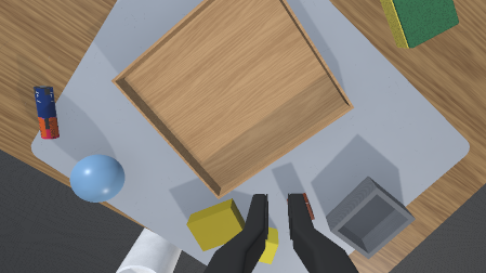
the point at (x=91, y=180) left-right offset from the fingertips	23.6cm to the left
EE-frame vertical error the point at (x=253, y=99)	0.1cm up
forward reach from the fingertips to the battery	24.6cm
